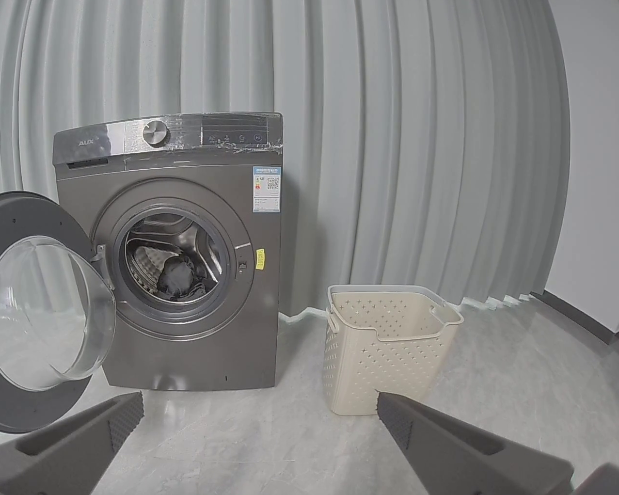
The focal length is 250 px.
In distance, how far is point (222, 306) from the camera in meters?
0.66

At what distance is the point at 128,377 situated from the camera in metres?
0.63

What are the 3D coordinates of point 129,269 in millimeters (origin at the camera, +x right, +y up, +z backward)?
(-511, -56, -599)

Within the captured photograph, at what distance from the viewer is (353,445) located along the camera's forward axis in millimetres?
605

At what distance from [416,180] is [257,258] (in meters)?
0.96

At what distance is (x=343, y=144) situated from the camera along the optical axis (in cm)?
111.6

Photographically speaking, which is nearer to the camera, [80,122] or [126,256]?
[126,256]

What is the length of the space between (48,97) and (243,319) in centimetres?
136.8

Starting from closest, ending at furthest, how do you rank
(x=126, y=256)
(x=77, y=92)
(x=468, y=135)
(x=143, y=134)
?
(x=143, y=134) < (x=126, y=256) < (x=77, y=92) < (x=468, y=135)

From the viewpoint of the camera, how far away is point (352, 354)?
2.078 feet

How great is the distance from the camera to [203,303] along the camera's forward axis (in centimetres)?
65.2

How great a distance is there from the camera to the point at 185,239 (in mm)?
835

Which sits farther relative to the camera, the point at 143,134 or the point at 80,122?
the point at 80,122

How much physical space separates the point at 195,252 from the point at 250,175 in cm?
43.0

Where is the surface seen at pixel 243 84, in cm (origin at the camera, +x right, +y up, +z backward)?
(-24.2, 67.5, -91.4)

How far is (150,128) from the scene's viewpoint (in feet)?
1.56

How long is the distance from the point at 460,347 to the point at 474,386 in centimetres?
28.5

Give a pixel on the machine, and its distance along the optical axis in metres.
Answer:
[177,158], 0.516 metres
